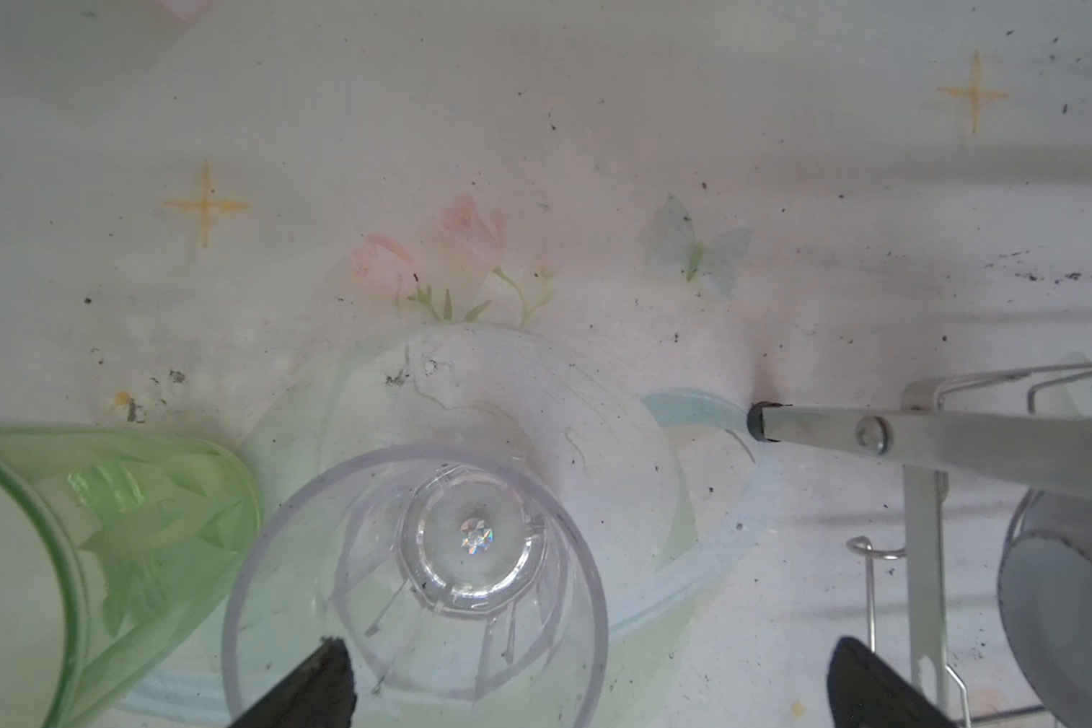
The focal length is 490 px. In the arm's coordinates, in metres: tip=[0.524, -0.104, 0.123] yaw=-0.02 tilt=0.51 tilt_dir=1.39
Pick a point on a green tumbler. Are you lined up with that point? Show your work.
Green tumbler: at (89, 531)
Where the gripper would land: (566, 538)
Gap right in the image ≈ -0.109 m
Gap up in the image ≈ 0.024 m
Image right, in the arm's axes = (cos(yaw), sin(yaw)) = (cos(-0.02), sin(-0.02)) = (1.000, -0.020)
Image up, in the arm's axes = (-sin(yaw), cos(yaw)) = (0.020, 1.000)
Move = gap right × image right + gap up × image up = -0.109 × (1.000, -0.020) + 0.024 × (0.020, 1.000) = (-0.109, 0.026) m
Goal = tip + move = (0.524, -0.104) + (-0.109, 0.026) = (0.415, -0.078) m
Distance to move = √((-0.109)² + 0.026²) = 0.112 m
Lined up (within 0.02 m)? 0.112 ≥ 0.02, so no
